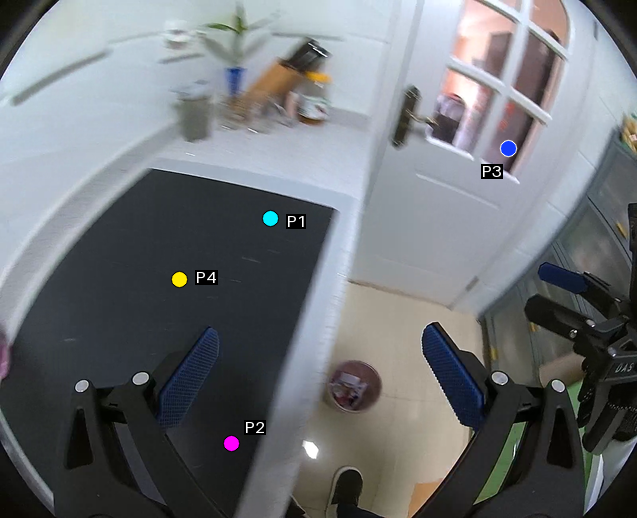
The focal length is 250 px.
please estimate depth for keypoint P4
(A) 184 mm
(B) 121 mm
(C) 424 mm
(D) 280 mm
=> (D)
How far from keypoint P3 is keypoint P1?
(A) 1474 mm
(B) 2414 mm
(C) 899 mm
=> (C)
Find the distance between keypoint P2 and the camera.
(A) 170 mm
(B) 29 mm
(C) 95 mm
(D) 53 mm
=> (A)
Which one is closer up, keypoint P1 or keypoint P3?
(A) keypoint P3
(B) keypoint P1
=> (B)
